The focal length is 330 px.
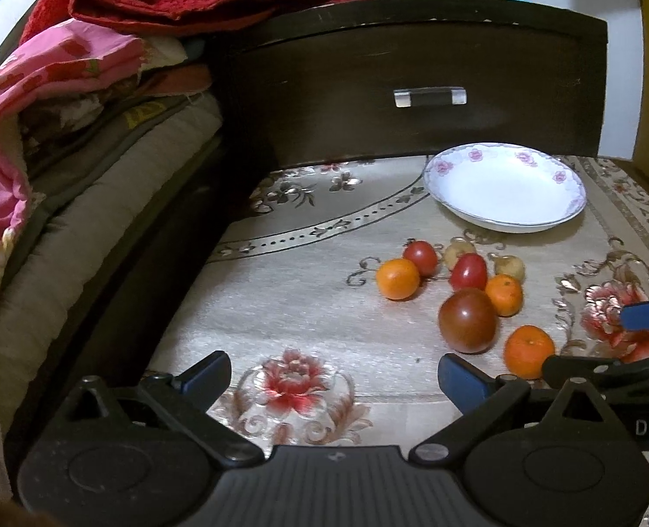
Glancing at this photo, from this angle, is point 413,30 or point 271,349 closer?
point 271,349

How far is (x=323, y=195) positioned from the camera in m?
0.40

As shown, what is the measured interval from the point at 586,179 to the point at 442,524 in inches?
18.10

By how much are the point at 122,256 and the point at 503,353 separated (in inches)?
12.35

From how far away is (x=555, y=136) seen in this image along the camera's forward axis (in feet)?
1.15

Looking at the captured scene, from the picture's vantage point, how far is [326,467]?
5.4 centimetres

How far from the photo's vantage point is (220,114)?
42.1 cm

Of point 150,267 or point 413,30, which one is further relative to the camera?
point 413,30

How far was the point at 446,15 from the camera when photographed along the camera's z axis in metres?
0.28

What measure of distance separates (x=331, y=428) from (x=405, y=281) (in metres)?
0.12

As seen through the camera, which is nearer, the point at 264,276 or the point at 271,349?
the point at 271,349

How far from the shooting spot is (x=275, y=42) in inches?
13.46

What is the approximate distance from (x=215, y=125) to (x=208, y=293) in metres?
0.26

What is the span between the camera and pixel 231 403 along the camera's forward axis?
8.09 inches

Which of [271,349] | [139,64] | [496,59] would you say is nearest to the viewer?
[271,349]

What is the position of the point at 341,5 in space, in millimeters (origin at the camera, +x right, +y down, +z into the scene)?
(17, -310, 297)

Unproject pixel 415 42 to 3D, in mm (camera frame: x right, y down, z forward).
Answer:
(108, -272, 318)

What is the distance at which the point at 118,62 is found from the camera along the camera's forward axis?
227 mm

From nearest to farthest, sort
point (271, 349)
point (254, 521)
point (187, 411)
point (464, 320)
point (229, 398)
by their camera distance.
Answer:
point (254, 521) < point (187, 411) < point (464, 320) < point (229, 398) < point (271, 349)

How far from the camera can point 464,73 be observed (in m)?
0.33

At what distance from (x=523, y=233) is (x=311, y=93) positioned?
308mm

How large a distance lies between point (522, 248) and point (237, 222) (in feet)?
1.05

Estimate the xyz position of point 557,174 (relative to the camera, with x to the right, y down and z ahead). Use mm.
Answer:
(271, -109, 298)
